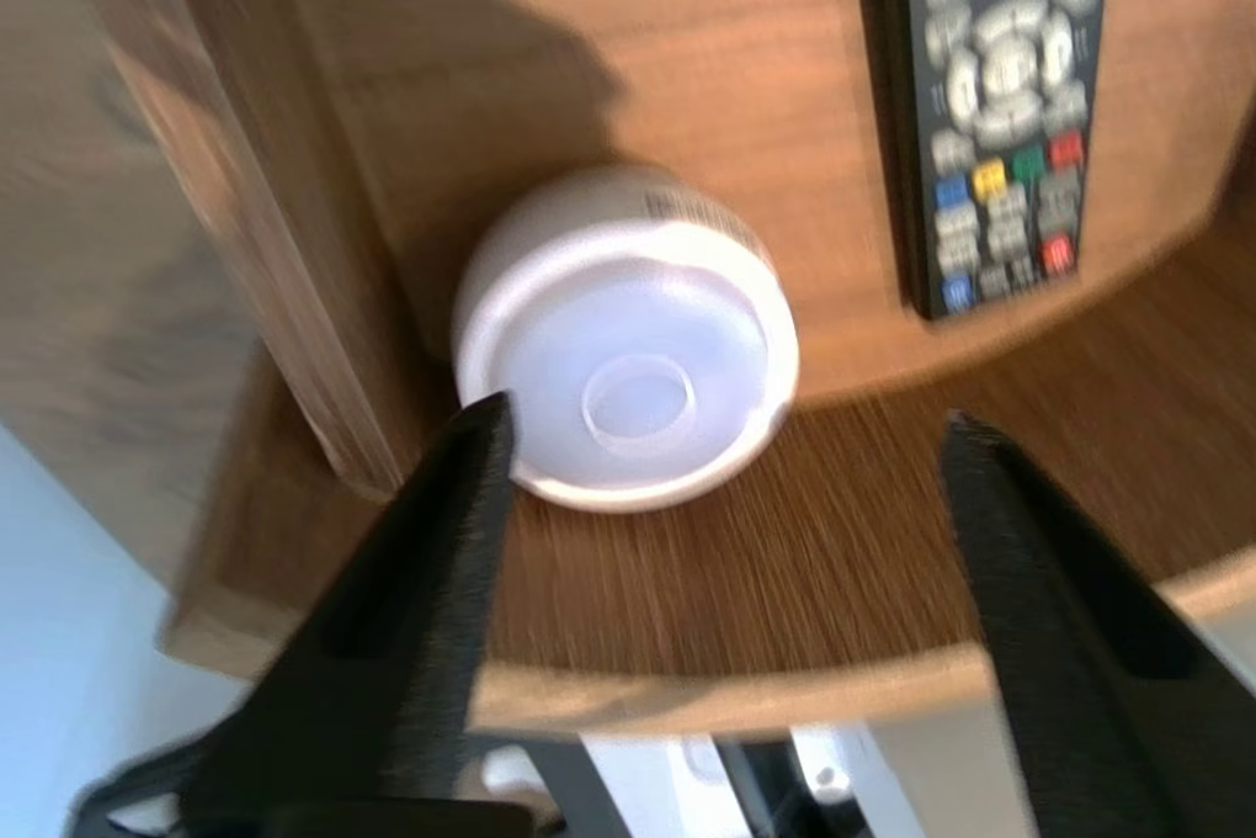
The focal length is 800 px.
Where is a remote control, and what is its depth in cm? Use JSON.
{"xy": [991, 69], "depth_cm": 19.1}
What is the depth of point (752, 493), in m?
0.238
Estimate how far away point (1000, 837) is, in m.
0.206
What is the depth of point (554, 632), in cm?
17.9
